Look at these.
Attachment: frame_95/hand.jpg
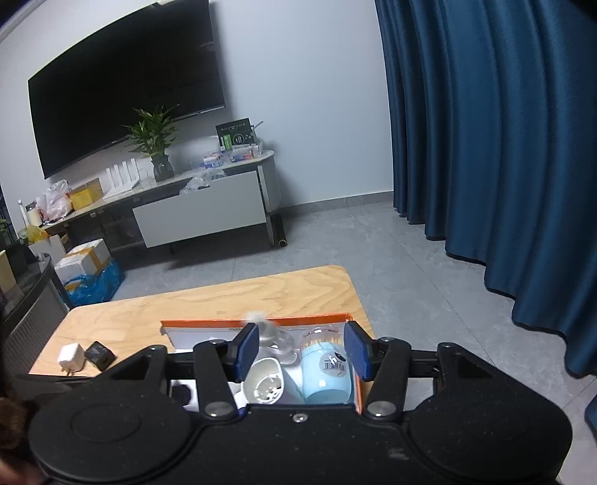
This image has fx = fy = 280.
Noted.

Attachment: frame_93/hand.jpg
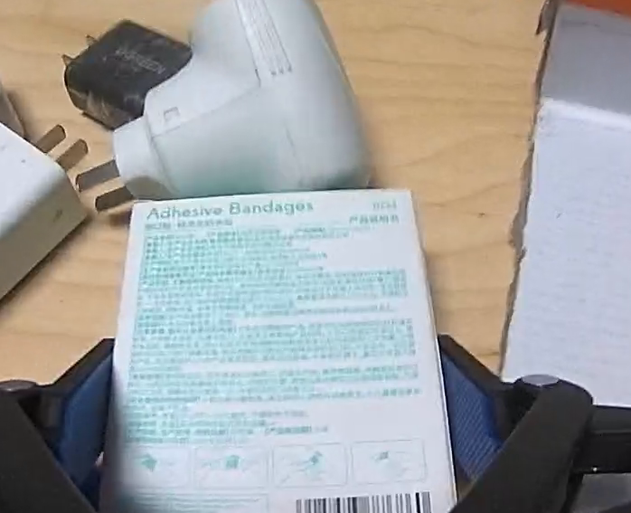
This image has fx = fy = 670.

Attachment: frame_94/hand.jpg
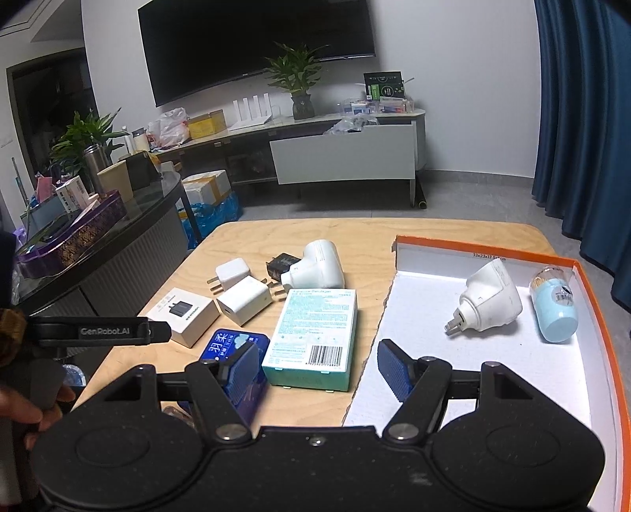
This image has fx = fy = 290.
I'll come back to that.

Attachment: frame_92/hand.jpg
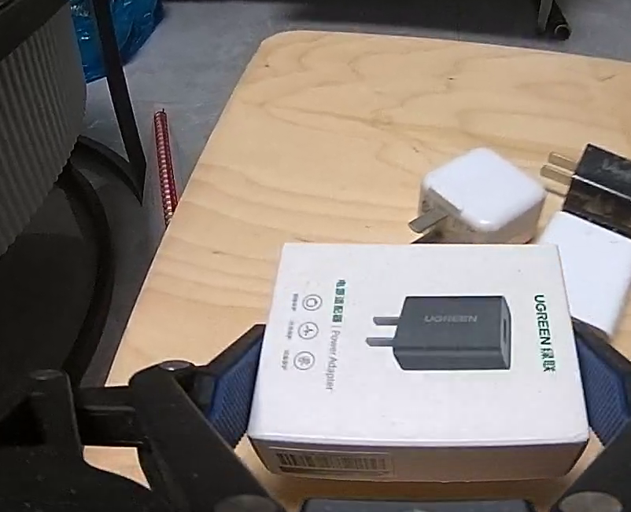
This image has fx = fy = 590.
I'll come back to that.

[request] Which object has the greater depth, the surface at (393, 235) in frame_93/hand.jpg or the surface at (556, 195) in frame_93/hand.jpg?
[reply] the surface at (556, 195) in frame_93/hand.jpg
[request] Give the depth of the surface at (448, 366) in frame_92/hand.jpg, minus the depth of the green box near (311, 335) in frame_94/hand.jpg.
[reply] -0.121 metres
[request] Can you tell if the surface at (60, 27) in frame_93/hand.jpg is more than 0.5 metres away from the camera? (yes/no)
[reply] no
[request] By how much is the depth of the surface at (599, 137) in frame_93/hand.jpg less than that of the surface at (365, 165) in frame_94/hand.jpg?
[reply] 0.916 metres
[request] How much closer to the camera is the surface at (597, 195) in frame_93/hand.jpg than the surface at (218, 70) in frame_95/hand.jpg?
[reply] 0.949 metres
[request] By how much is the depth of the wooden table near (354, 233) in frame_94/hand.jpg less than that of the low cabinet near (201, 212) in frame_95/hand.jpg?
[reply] 0.680 metres
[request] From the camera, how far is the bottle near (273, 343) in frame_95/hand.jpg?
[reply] 0.261 metres
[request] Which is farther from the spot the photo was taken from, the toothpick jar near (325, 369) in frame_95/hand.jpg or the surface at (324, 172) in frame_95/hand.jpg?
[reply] the surface at (324, 172) in frame_95/hand.jpg
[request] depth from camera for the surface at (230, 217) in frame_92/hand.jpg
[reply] 0.256 metres
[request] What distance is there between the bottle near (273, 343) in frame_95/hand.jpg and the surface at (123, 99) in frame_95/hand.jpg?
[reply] 1.609 metres
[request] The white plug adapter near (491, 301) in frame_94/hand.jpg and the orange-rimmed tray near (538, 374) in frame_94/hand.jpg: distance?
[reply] 0.085 metres
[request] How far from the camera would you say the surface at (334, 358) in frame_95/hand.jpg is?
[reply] 0.234 metres
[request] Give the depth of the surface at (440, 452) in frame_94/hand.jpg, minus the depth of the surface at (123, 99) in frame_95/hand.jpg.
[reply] -1.062 metres
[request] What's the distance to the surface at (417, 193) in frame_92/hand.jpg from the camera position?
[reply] 0.262 metres
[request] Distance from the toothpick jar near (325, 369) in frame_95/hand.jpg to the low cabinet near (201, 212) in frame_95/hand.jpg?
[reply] 1.044 metres
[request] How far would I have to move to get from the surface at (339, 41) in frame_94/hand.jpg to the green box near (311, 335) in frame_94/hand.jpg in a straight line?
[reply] 1.475 metres
